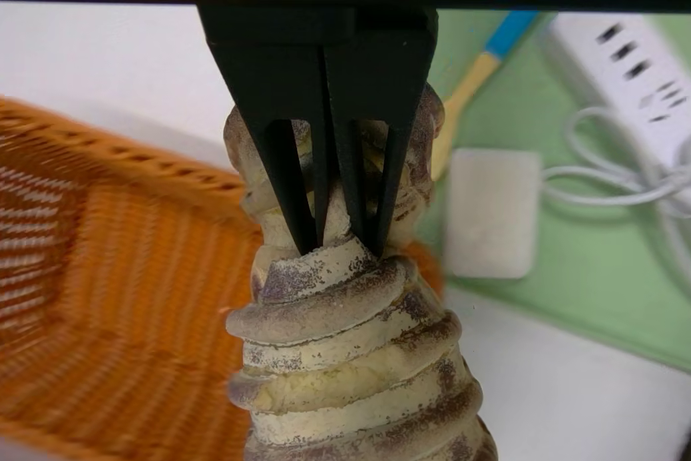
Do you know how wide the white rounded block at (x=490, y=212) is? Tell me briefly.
I'd put it at 6.1 cm.
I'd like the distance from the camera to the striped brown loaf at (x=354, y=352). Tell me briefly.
9.4 cm.
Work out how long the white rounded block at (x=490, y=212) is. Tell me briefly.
Best guess, 8.5 cm.
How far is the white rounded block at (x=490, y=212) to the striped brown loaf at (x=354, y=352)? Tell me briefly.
Straight line: 20.9 cm.
